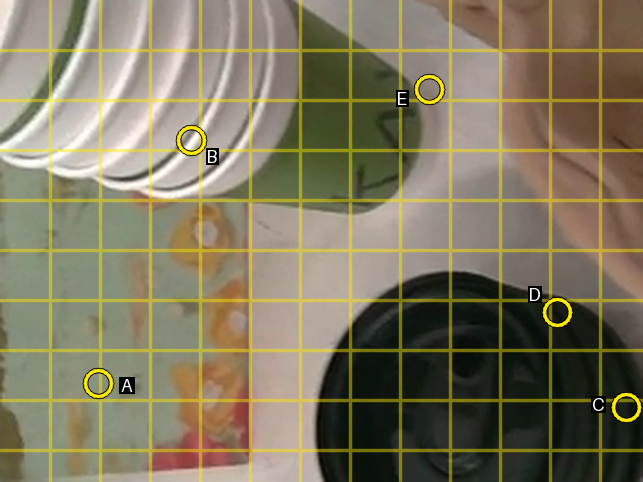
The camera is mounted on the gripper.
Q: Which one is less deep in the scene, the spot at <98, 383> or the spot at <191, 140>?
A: the spot at <191, 140>
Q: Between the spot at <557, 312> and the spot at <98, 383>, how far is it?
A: 8.3 inches
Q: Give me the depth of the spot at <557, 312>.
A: 10.9 inches
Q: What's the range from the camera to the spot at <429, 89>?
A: 14.8 inches
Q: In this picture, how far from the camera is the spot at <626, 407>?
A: 10.7 inches
